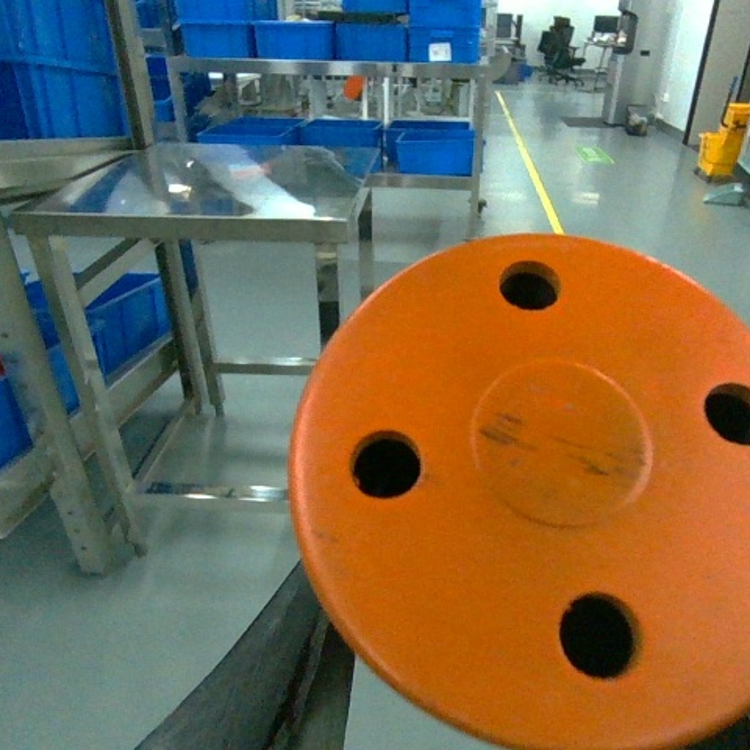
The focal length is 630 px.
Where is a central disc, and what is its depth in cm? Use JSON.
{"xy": [561, 438], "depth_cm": 7.9}
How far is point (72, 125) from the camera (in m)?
1.316
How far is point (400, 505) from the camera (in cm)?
7.7
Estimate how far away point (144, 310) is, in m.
1.725
